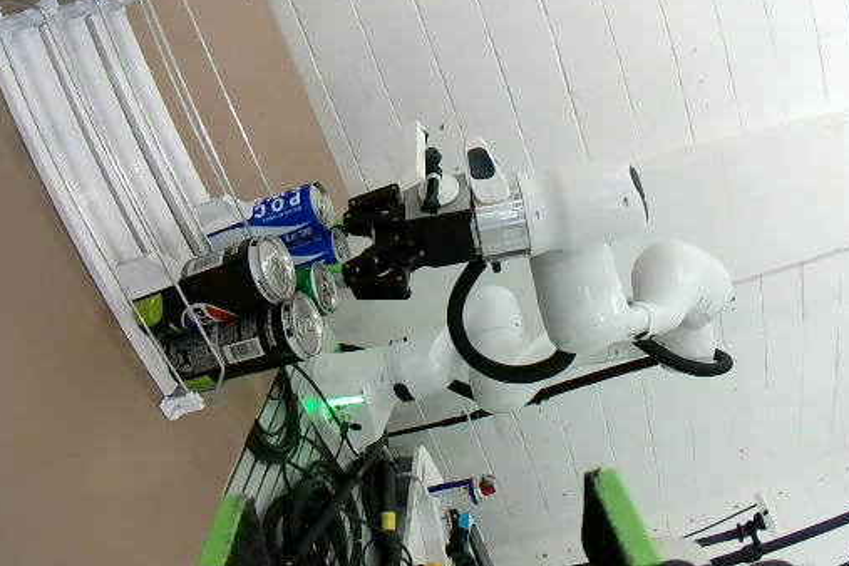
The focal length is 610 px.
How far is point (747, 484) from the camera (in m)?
2.563
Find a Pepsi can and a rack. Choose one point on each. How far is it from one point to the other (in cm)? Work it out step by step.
Pepsi can: at (238, 278), depth ≈ 43.6 cm
Rack: at (94, 69), depth ≈ 47.2 cm
Offset in the image plane ≈ 26.3 cm
Depth offset = 47.2 - 43.6 = 3.6 cm
Straight-line distance = sqrt(offset in the image plane^2 + depth offset^2) = sqrt(26.3^2 + 3.6^2) = 26.5 cm
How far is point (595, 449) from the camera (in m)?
2.509
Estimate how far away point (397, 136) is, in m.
1.976
